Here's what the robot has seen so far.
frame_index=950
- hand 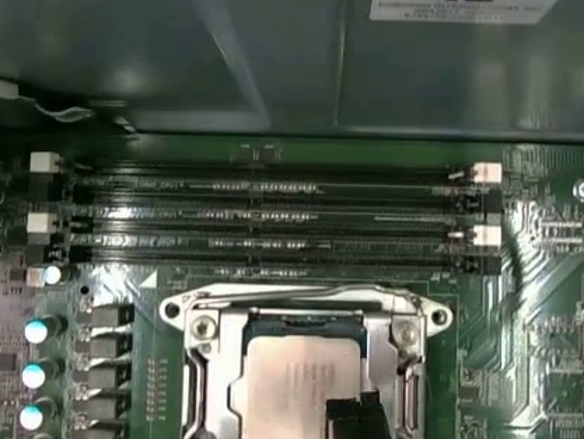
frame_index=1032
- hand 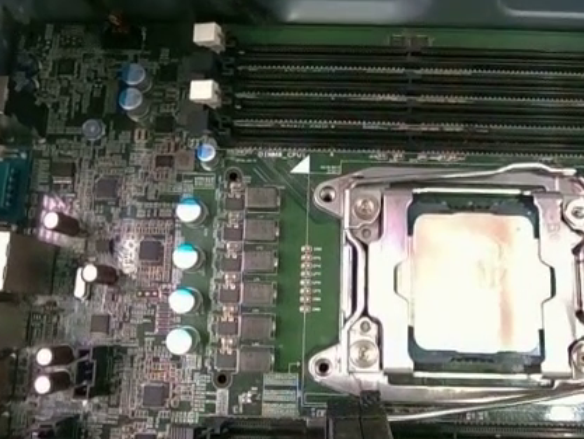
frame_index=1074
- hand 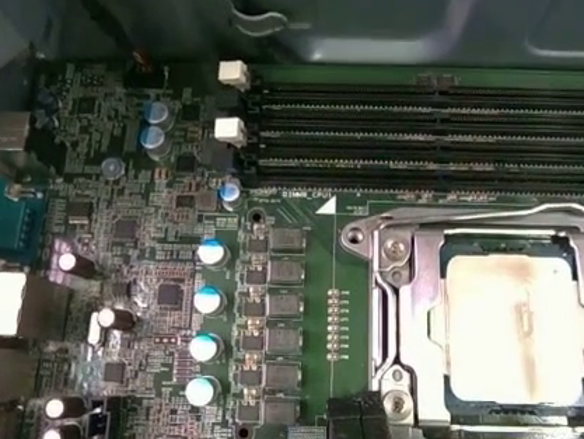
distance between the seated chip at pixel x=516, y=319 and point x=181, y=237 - 10.7 cm
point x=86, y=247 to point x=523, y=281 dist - 13.8 cm
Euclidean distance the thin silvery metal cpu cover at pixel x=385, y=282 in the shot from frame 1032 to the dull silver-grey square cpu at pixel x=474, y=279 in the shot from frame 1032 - 2.7 cm
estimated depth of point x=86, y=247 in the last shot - 18.3 cm
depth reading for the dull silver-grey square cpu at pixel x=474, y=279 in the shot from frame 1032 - 17.1 cm
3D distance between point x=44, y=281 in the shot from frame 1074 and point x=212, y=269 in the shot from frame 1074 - 4.8 cm
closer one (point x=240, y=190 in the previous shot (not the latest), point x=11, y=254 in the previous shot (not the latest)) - point x=11, y=254 in the previous shot (not the latest)
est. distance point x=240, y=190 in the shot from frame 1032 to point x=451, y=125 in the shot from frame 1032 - 7.5 cm
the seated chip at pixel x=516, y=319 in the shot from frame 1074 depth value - 16.2 cm
